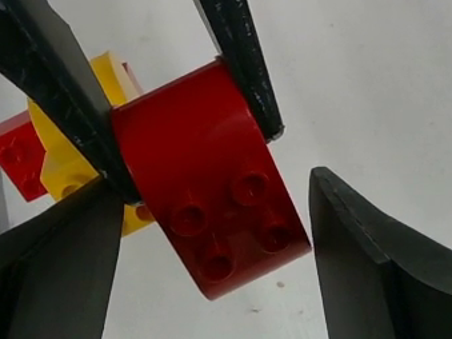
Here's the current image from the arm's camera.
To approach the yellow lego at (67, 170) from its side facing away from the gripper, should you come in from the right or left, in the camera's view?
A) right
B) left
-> B
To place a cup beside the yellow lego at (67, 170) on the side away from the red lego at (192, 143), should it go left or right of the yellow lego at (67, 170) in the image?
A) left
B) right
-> A
